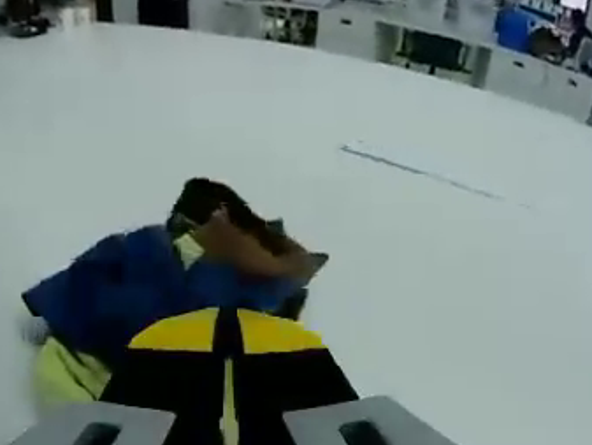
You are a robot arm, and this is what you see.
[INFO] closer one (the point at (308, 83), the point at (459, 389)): the point at (459, 389)
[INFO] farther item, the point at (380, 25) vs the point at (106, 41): the point at (380, 25)
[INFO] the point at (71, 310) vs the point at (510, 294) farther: the point at (510, 294)
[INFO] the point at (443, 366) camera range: 27.5 centimetres
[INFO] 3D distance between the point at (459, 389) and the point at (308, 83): 70.4 centimetres
